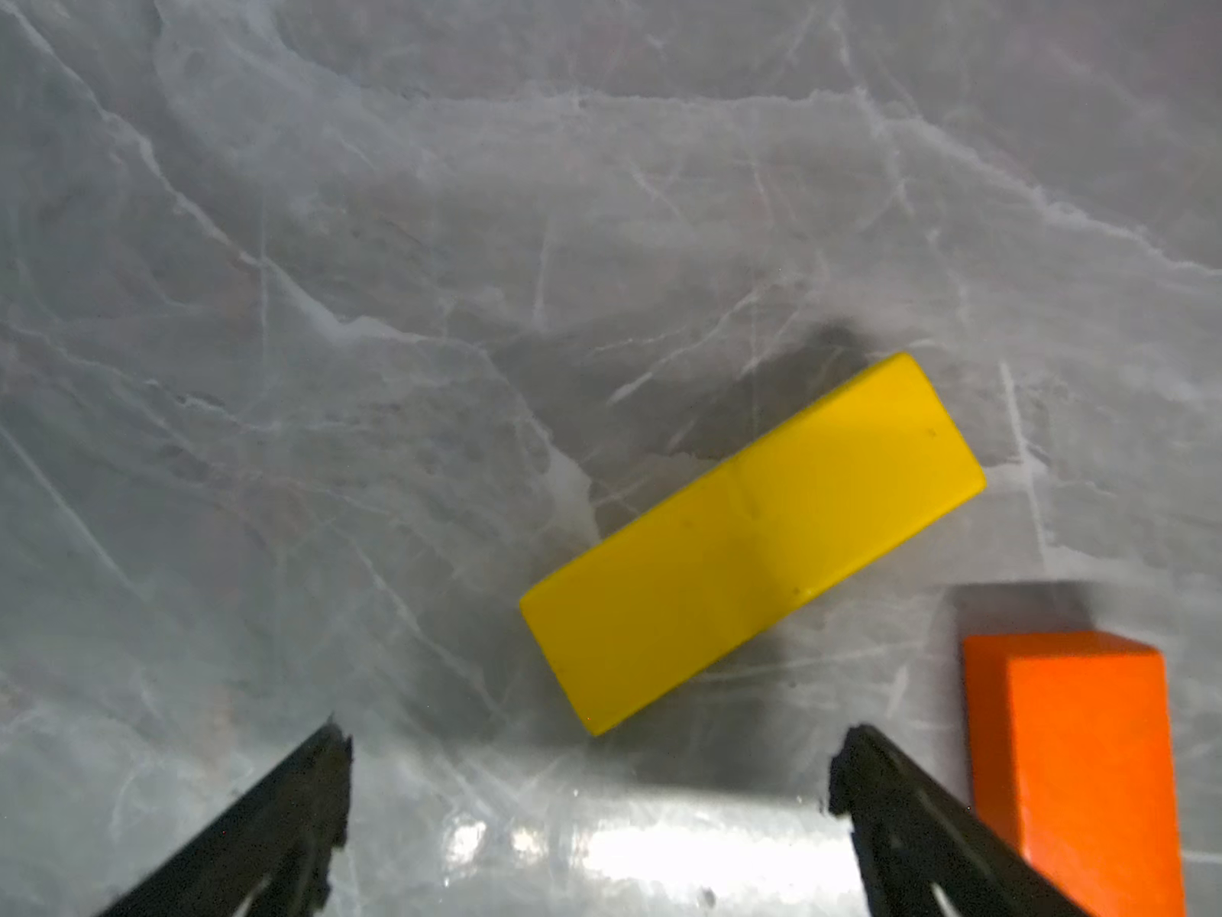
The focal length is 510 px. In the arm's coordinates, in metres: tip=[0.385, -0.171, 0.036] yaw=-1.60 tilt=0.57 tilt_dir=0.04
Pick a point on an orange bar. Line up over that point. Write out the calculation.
Orange bar: at (1070, 754)
Spot straight below the gripper: (606, 738)
Offset right in the picture ≈ 0.087 m
Offset up in the picture ≈ -0.001 m
Picture right, in the arm's axes = (cos(yaw), sin(yaw)) = (cos(-1.60), sin(-1.60)) = (-0.029, -1.000)
Picture up, in the arm's axes = (-sin(yaw), cos(yaw)) = (1.000, -0.029)
Move = offset right · picture right + offset up · picture up = 0.087 · (-0.029, -1.000) + (-0.001) · (1.000, -0.029) = (-0.004, -0.087) m
Goal = tip + move = (0.385, -0.171) + (-0.004, -0.087) = (0.381, -0.258) m
Length of the move = √((-0.004)² + (-0.087)²) = 0.087 m
Lined up already (within 0.02 m)? 0.087 ≥ 0.02, so no
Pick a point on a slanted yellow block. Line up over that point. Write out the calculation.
Slanted yellow block: at (752, 539)
Spot straight below the gripper: (606, 738)
Offset right in the picture ≈ 0.029 m
Offset up in the picture ≈ 0.036 m
Picture right, in the arm's axes = (cos(yaw), sin(yaw)) = (cos(-1.60), sin(-1.60)) = (-0.029, -1.000)
Picture up, in the arm's axes = (-sin(yaw), cos(yaw)) = (1.000, -0.029)
Move = offset right · picture right + offset up · picture up = 0.029 · (-0.029, -1.000) + 0.036 · (1.000, -0.029) = (0.035, -0.030) m
Goal = tip + move = (0.385, -0.171) + (0.035, -0.030) = (0.420, -0.201) m
Length of the move = √(0.035² + (-0.030)²) = 0.046 m
Lined up already (within 0.02 m)? 0.046 ≥ 0.02, so no
